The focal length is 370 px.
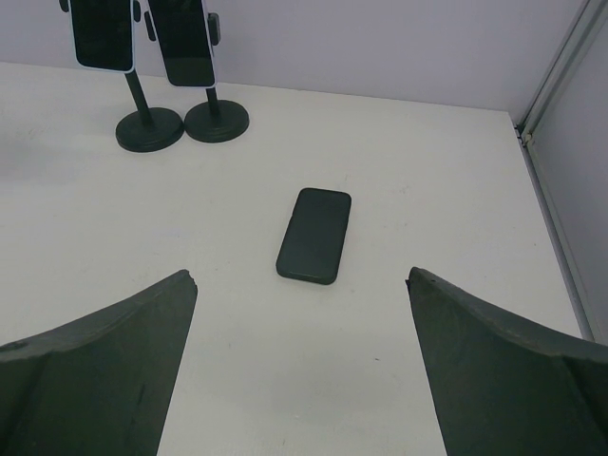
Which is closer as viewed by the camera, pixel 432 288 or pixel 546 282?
pixel 432 288

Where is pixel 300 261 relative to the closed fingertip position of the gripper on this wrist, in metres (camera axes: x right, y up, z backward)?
(-0.004, -0.017, -0.304)

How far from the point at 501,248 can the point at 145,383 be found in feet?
1.580

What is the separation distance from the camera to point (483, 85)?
2.182 ft

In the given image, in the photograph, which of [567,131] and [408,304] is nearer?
[408,304]

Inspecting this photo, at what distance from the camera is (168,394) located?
0.121 meters

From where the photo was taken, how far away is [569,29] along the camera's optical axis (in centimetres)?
57.4

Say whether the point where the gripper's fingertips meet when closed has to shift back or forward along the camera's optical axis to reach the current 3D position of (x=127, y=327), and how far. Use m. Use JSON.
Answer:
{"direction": "back", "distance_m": 0.056}

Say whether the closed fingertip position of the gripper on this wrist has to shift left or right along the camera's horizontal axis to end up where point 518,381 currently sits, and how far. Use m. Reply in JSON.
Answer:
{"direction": "right", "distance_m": 0.044}

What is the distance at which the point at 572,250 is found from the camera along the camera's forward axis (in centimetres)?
51.6

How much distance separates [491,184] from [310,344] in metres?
0.374

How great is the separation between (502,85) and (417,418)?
59.2 centimetres

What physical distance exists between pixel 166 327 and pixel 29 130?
712mm

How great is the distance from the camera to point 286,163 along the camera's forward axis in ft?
1.916

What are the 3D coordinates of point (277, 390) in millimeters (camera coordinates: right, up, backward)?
(-27, -155, -363)

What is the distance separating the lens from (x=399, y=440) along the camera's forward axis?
0.336 m

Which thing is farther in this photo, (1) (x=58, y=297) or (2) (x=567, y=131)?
(2) (x=567, y=131)

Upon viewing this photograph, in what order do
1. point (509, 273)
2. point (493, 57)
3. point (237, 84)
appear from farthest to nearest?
point (237, 84), point (493, 57), point (509, 273)

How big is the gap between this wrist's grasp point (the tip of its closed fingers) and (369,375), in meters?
0.266

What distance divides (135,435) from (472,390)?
0.293 ft

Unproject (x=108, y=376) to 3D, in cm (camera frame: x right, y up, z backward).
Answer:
(-4.5, -3.3, -8.4)

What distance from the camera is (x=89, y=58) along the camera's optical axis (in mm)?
499

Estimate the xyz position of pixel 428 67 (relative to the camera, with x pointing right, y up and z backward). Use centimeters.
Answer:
(22.2, 29.6, -65.9)

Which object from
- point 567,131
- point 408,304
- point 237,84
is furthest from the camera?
point 237,84

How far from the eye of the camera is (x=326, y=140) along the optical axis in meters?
0.625

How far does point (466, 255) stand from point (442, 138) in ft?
0.822

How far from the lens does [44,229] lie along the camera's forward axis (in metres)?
0.495
